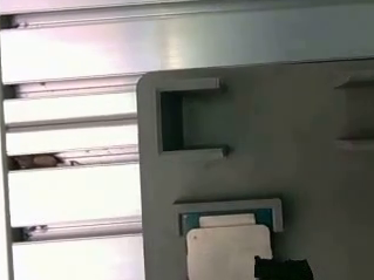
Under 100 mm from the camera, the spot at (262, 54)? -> no
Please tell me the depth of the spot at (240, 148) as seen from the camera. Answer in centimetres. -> 25.3 cm
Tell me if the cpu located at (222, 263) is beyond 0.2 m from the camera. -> yes
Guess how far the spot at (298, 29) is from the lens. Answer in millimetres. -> 252 mm
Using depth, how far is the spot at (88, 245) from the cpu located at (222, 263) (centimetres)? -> 7.8 cm
